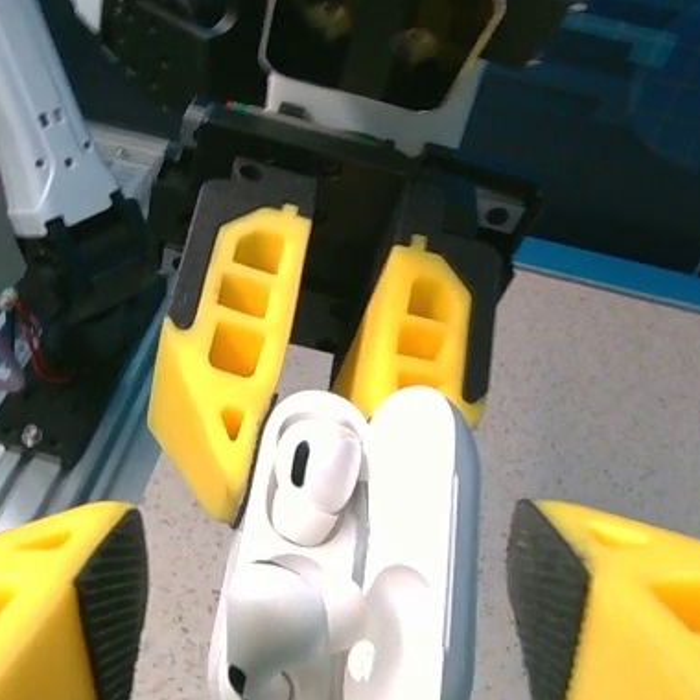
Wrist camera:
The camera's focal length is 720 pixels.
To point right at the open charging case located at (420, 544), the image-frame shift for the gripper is down.
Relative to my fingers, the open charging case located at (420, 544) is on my right.
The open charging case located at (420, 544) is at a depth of 4 inches.
